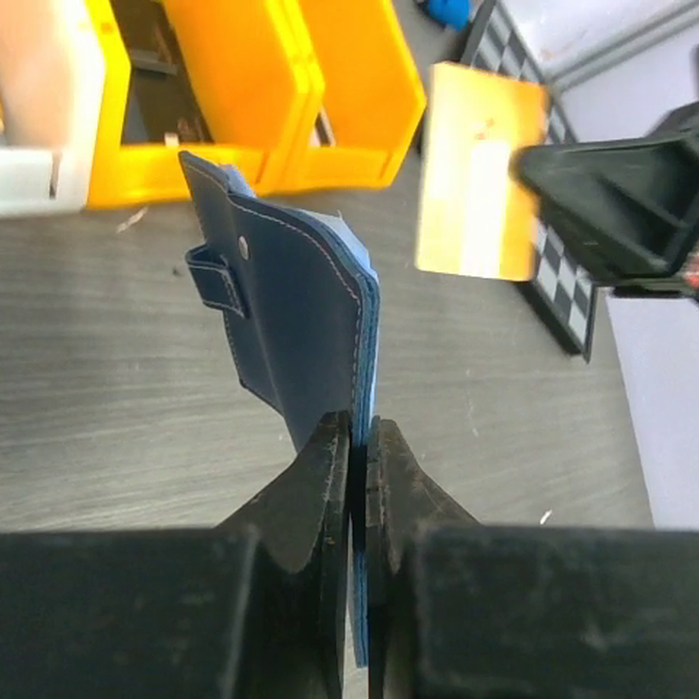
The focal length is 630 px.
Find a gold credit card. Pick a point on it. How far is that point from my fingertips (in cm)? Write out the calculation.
Where the fingertips would meet: pixel (352, 429), depth ≈ 14.9 cm
Gold credit card: pixel (487, 108), depth ≈ 26.4 cm
Forward = object depth − fingertip depth = 26.4 − 14.9 = 11.5 cm
Right of the fingertips ≈ 5.4 cm
Down from the fingertips ≈ -12.1 cm
Straight-line distance = √(forward² + right² + down²) = √(11.5² + 5.4² + (-12.1)²) = 17.5 cm
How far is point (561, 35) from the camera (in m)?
0.831
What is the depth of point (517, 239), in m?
0.276
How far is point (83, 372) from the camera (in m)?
0.294
